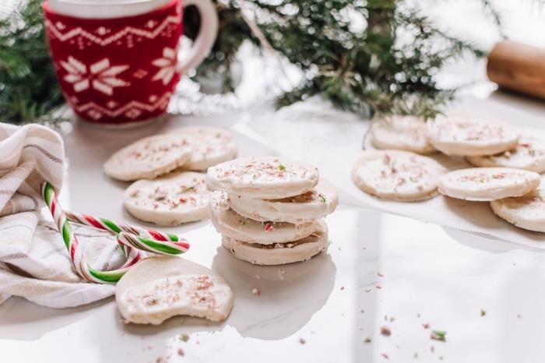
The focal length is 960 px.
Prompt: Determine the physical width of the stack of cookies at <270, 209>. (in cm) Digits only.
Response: 6.9

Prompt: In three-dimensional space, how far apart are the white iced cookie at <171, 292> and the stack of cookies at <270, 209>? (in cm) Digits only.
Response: 6.9

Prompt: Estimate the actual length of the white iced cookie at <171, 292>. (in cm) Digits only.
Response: 6.3

